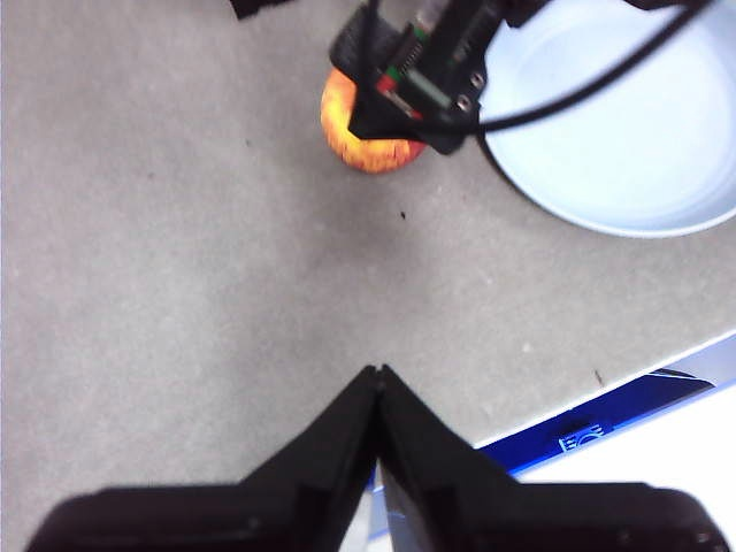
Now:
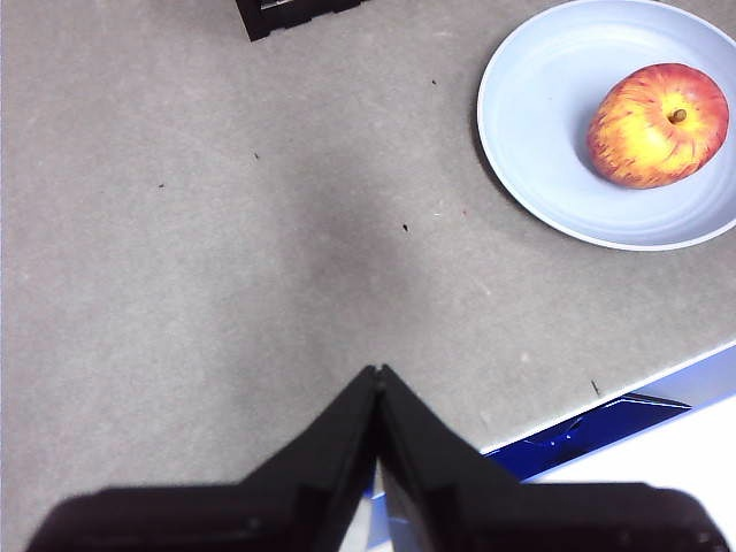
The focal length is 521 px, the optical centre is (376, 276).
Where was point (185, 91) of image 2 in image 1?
[172, 75]
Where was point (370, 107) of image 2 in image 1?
hidden
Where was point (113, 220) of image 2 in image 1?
[102, 212]
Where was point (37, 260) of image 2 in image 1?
[27, 255]
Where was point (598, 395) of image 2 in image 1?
[601, 384]
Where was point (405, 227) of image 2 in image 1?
[403, 215]
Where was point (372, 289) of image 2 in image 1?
[369, 280]
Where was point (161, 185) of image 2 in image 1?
[150, 175]
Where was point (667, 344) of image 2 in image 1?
[671, 332]
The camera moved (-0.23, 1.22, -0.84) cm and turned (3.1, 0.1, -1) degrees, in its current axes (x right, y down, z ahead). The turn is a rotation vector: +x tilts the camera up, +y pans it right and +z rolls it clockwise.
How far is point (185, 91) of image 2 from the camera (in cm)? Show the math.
Match in image 1: (172, 75)
Lens distortion: small
Corrected for the turn = (172, 75) rotated by (-3.1, -0.1, 1) degrees = (178, 103)
Parallax in y = 103 - 91 = 12 px
Pixels from centre = 103 - 276 = -173 px
Depth = (focal length * move down - pixels from centre * move ahead) / parallax = (521 * 1.22 - (-173) * (-0.84)) / 12 = (635.62 - 145.32) / 12 = 490.3 / 12 = 40.9 cm
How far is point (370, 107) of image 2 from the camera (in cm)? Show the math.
Match in image 1: hidden, so can't triangulate
Depth ≈ 39.2 cm
